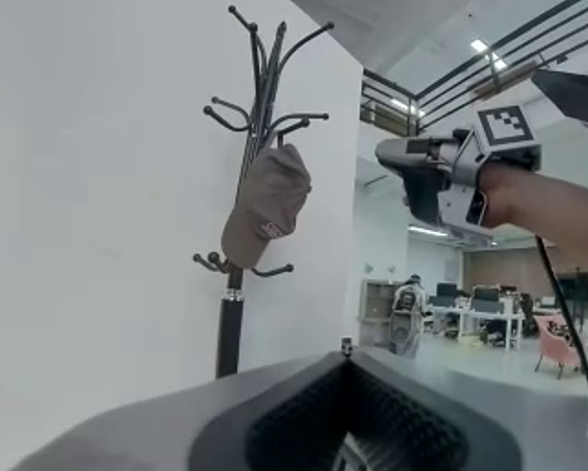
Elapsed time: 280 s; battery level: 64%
- Which of pixel x=178, y=386 and pixel x=426, y=271 is at the greater distance from the camera?
= pixel x=426, y=271
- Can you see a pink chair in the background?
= Yes, there is a pink chair on the right side of the background.
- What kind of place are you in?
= I am in an indoor office-like space with white walls and desks in the background.
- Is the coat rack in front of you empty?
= No, a cap is hanging on it.
- Give the depth of pixel x=139, y=395 relative to the camera. Answer in cm. A rough figure will do. Leave out the unit.
= 75
- which one closer to camera, the stand at x=234, y=303 or pixel x=417, y=123?
= stand at x=234, y=303
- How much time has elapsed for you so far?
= The elapsed time is 280 seconds.
- If you stretched a string from the stand at x=234, y=303 straight to pixel x=110, y=31, how long would it be, in cm? A rough figure will do. Leave out the unit.
= 107
